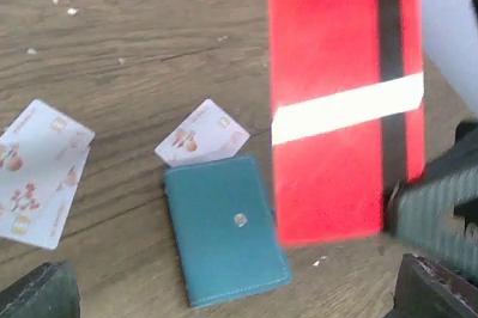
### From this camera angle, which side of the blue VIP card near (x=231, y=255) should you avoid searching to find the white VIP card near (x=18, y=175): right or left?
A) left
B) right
B

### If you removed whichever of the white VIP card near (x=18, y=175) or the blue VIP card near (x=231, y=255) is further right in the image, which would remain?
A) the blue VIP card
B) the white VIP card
B

